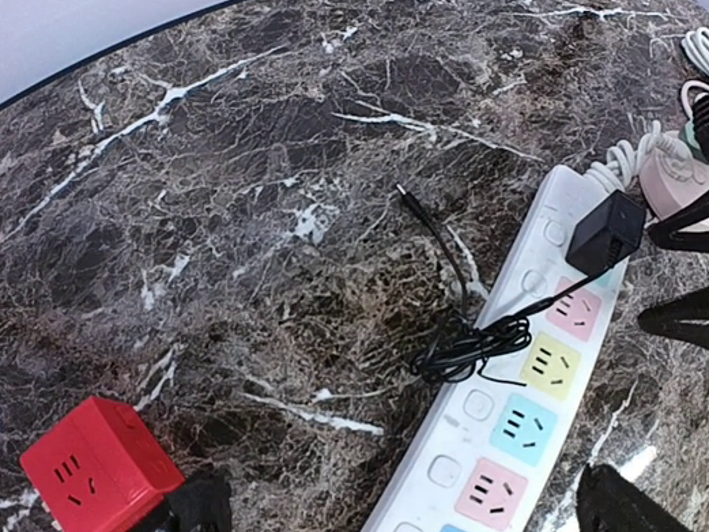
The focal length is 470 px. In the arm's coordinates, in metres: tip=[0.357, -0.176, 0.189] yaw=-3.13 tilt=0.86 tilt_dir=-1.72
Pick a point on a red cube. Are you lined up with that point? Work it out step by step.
Red cube: at (98, 468)
Spot straight below the gripper: (351, 470)
Gap right in the picture ≈ -0.127 m
Gap up in the picture ≈ -0.010 m
Picture right, in the arm's axes = (cos(yaw), sin(yaw)) = (cos(-3.13), sin(-3.13)) = (-1.000, -0.012)
Picture up, in the arm's axes = (-sin(yaw), cos(yaw)) = (0.012, -1.000)
Move = gap right × picture right + gap up × picture up = -0.127 × (-1.000, -0.012) + (-0.010) × (0.012, -1.000) = (0.127, 0.012) m
New position = tip + move = (0.357, -0.176) + (0.127, 0.012) = (0.484, -0.164) m
Distance to move = √(0.127² + 0.012²) = 0.128 m
Lined up (within 0.02 m)? 0.128 ≥ 0.02, so no
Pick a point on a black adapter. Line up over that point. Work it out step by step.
Black adapter: at (608, 233)
Spot straight below the gripper: (351, 470)
Gap right in the picture ≈ 0.135 m
Gap up in the picture ≈ 0.122 m
Picture right, in the arm's axes = (cos(yaw), sin(yaw)) = (cos(-3.13), sin(-3.13)) = (-1.000, -0.012)
Picture up, in the arm's axes = (-sin(yaw), cos(yaw)) = (0.012, -1.000)
Move = gap right × picture right + gap up × picture up = 0.135 × (-1.000, -0.012) + 0.122 × (0.012, -1.000) = (-0.134, -0.124) m
New position = tip + move = (0.357, -0.176) + (-0.134, -0.124) = (0.223, -0.300) m
Distance to move = √((-0.134)² + (-0.124)²) = 0.183 m
Lined up to begin with (within 0.02 m)? 0.183 ≥ 0.02, so no
